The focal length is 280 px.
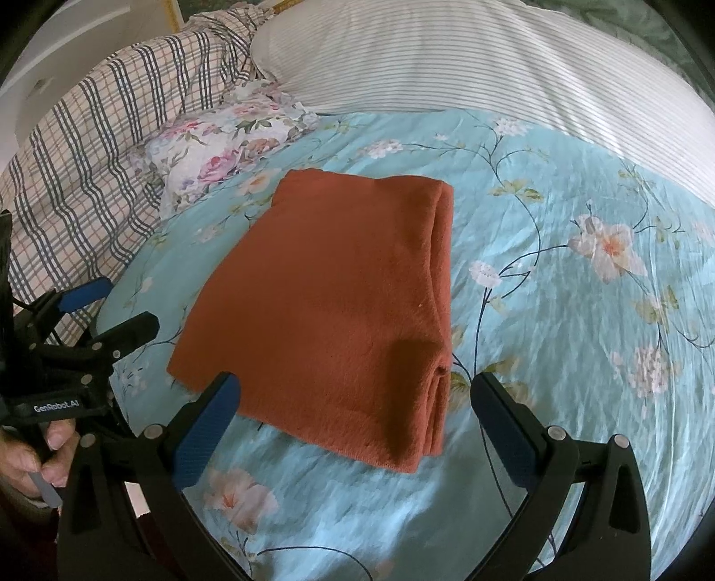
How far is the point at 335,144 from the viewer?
464 mm

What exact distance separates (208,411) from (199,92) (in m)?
0.763

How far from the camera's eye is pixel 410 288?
0.626 ft

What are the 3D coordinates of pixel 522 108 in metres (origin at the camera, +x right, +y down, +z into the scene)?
(0.298, -0.329, 0.335)

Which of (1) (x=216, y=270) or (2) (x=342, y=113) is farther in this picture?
(2) (x=342, y=113)

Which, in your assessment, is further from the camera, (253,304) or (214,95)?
(214,95)

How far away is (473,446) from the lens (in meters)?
0.143

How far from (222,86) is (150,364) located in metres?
0.710

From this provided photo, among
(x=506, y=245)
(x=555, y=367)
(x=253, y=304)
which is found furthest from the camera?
(x=506, y=245)

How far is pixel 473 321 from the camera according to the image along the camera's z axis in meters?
0.203

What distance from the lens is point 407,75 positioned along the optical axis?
40.3 centimetres

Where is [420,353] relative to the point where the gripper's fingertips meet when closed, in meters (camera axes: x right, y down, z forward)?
(0.037, -0.002, 0.023)

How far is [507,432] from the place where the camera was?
2.83 inches

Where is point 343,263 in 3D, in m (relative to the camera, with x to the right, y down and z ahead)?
(-0.009, -0.025, 0.225)

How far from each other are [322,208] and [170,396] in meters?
0.256

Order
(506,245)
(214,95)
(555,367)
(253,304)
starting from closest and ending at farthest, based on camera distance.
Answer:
(555,367) → (253,304) → (506,245) → (214,95)

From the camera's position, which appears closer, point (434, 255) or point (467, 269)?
point (434, 255)

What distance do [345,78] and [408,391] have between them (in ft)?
2.038

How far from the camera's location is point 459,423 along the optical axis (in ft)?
0.520

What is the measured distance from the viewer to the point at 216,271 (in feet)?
0.845

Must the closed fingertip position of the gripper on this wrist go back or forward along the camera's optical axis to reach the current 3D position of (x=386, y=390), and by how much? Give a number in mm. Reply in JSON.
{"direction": "forward", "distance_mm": 24}

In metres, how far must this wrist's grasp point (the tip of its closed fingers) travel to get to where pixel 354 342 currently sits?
0.048

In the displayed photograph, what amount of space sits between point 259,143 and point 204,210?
0.206 m

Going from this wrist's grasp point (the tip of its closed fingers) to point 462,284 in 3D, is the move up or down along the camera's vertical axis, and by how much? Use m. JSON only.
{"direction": "up", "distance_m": 0.044}

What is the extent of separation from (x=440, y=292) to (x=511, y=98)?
0.434 metres

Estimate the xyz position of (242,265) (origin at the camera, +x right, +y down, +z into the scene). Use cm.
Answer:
(-11.0, -2.7, 25.2)

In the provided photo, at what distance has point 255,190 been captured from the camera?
0.449 m
